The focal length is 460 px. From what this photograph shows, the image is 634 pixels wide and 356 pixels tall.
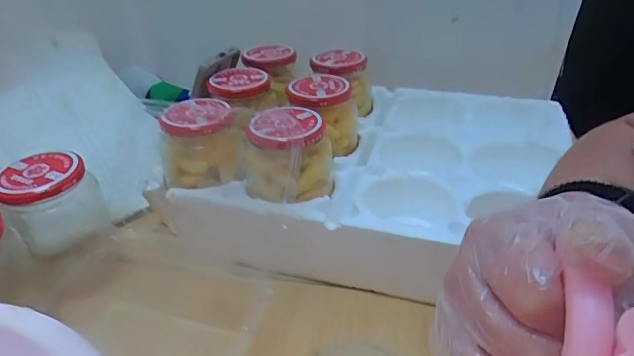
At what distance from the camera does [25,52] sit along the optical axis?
52.4 cm

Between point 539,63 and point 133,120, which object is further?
point 539,63

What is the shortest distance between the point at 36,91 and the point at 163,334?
0.33 m

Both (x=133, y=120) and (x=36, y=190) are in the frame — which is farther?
(x=133, y=120)

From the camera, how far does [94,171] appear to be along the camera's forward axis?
1.731ft

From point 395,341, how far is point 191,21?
21.23 inches

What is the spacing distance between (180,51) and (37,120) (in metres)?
0.32

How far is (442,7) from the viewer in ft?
1.85

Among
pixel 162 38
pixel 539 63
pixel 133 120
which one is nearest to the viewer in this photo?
pixel 133 120

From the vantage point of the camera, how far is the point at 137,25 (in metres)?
0.78

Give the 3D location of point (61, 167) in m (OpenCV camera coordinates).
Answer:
(-0.220, -0.009, 0.398)

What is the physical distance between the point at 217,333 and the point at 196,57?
0.53 meters

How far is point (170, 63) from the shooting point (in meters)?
0.84

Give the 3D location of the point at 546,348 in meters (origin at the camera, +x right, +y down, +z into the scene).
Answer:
(0.081, 0.060, 0.164)

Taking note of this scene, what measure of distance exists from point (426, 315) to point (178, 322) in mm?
215

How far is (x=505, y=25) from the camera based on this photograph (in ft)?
2.52

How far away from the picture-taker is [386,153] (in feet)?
1.67

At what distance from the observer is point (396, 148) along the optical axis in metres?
0.53

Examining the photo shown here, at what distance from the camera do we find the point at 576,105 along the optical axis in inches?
28.24

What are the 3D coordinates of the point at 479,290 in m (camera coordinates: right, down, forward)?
(0.065, 0.045, 0.185)

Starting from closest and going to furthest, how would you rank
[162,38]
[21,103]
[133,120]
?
[21,103] < [133,120] < [162,38]

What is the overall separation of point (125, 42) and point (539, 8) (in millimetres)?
715

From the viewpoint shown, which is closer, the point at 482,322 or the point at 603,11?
the point at 482,322
